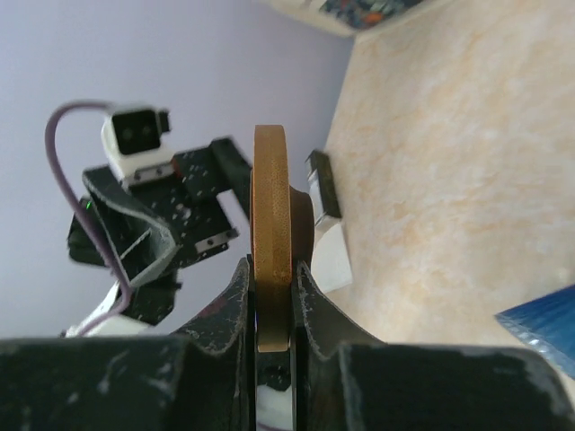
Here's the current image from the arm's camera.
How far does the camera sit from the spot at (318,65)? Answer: Around 827 mm.
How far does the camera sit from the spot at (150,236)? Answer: Around 249 mm.
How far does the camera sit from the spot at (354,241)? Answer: Around 627 mm.
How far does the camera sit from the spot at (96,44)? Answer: Around 677 mm.
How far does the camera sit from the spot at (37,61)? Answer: Around 650 mm.
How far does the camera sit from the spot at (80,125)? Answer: Around 680 mm.
